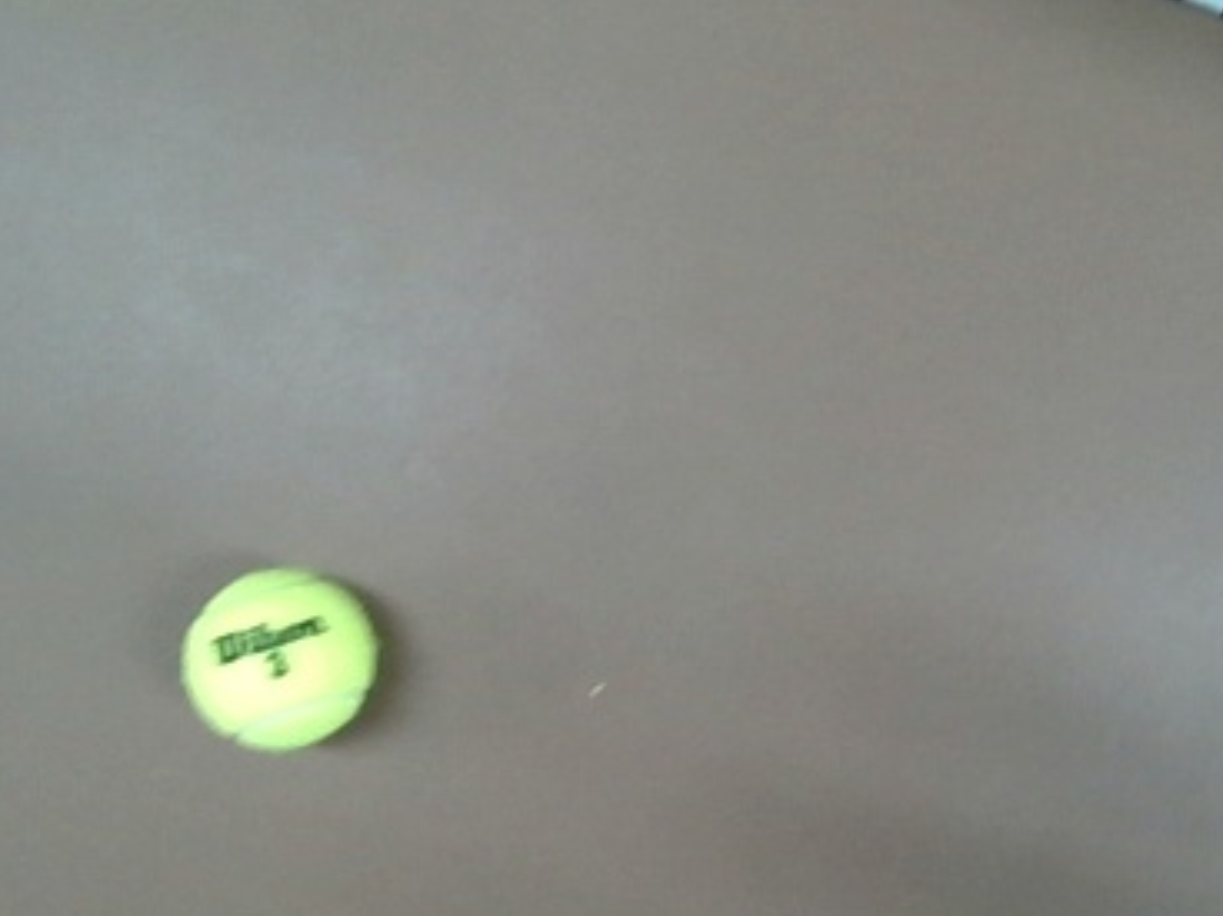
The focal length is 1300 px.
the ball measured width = 7.1 centimetres
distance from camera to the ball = 47.4 centimetres
